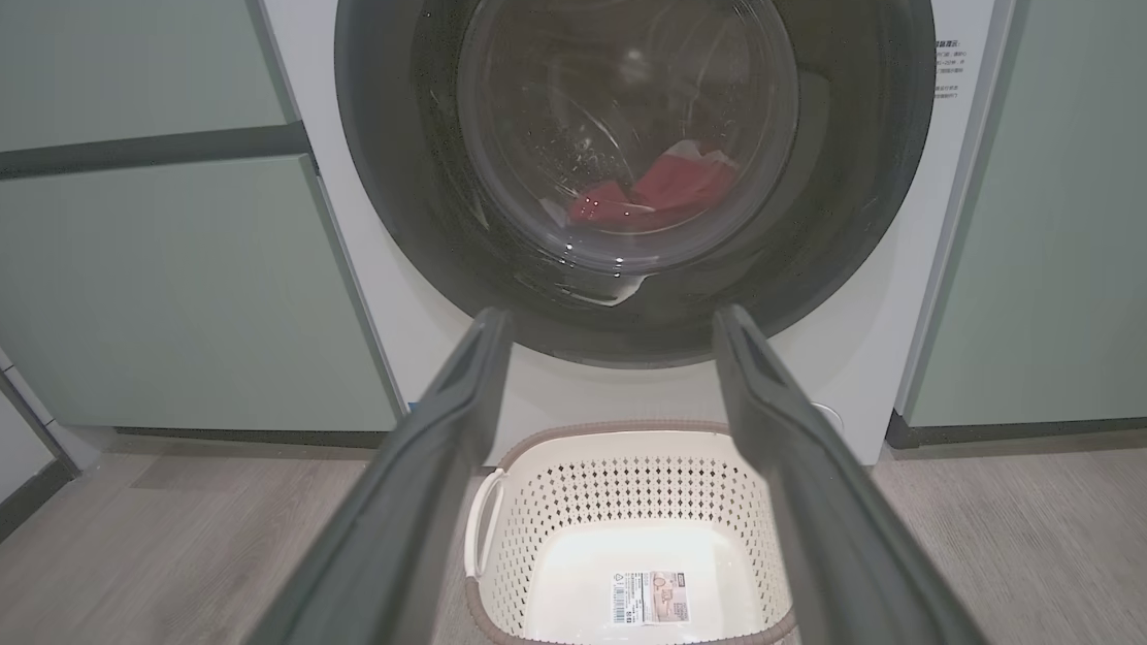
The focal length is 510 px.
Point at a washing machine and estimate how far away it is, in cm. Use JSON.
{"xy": [634, 96], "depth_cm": 51.1}
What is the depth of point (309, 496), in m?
0.749
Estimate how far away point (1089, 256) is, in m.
0.532
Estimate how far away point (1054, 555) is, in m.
0.595
